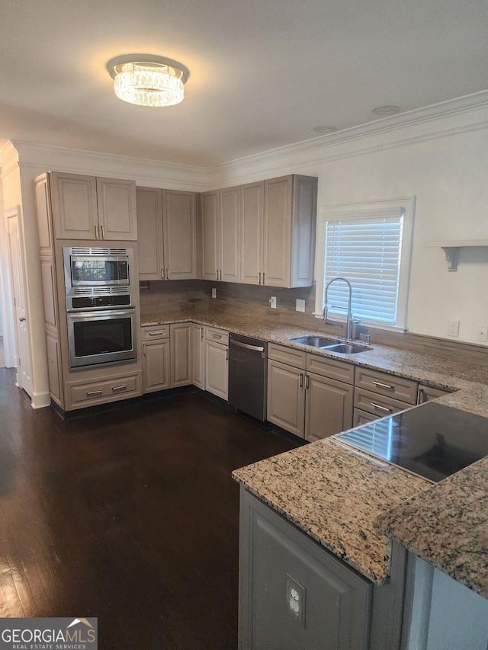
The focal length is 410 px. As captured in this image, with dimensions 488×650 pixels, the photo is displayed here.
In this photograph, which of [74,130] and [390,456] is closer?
[390,456]

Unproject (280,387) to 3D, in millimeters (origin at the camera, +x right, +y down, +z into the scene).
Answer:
(336, 567, 3725)

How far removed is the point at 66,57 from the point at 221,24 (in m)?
0.93

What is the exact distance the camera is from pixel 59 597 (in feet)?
6.60

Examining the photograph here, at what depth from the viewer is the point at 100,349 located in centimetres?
420

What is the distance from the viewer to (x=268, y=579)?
1373 millimetres

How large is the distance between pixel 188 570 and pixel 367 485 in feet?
4.41

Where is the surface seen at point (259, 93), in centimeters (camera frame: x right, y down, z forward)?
(10, -155, 274)

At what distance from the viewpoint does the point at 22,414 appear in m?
4.25

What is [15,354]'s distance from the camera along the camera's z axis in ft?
19.4

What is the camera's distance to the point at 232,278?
4.70 m

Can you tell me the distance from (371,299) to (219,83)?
81.4 inches

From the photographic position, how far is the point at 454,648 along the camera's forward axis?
3.63 feet

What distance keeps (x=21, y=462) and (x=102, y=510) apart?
1.05m

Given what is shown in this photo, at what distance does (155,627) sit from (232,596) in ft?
1.28

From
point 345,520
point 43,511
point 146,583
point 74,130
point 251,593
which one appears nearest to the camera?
point 345,520

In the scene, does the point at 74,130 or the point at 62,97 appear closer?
the point at 62,97

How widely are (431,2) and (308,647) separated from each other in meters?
2.45

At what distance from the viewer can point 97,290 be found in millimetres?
4082

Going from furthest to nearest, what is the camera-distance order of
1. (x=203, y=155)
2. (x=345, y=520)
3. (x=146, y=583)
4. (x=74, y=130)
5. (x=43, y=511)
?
1. (x=203, y=155)
2. (x=74, y=130)
3. (x=43, y=511)
4. (x=146, y=583)
5. (x=345, y=520)

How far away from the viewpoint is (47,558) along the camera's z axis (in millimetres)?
2285

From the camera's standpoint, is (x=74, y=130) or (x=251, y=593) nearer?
(x=251, y=593)

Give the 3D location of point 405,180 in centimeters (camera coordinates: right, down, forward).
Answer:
(127, -114, 324)
